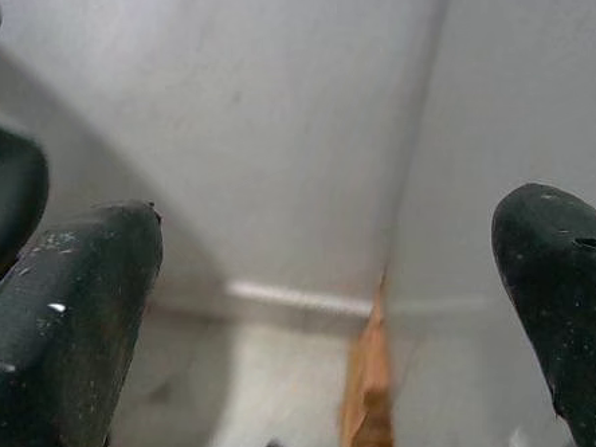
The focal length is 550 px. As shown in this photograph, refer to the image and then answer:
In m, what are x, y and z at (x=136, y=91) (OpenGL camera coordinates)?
(-0.209, 0.169, -0.696)

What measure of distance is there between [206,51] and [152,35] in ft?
0.216

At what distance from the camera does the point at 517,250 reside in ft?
0.310

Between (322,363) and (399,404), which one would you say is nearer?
(399,404)

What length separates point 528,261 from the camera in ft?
0.297

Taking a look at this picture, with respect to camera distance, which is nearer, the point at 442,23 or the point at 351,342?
the point at 442,23

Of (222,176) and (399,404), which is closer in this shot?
(399,404)

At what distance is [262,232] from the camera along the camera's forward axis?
2.748ft

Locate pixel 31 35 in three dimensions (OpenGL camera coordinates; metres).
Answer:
(-0.327, 0.230, -0.658)

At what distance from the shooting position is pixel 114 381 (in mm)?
82

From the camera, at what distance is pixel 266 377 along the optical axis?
0.908 meters

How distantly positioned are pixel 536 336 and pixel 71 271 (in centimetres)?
7.1

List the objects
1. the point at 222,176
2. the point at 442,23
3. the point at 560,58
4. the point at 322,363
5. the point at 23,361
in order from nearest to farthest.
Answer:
the point at 23,361
the point at 560,58
the point at 442,23
the point at 222,176
the point at 322,363

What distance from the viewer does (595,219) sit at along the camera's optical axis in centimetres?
8.5

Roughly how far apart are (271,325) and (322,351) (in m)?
0.098

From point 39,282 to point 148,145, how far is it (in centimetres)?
72.0

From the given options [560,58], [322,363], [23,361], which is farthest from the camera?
[322,363]

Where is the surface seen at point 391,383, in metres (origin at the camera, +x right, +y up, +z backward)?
(0.114, -0.197, -0.685)

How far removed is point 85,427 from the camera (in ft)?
0.236

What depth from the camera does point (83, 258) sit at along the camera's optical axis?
7.2 centimetres

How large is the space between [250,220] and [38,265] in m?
0.756

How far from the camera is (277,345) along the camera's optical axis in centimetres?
94.8
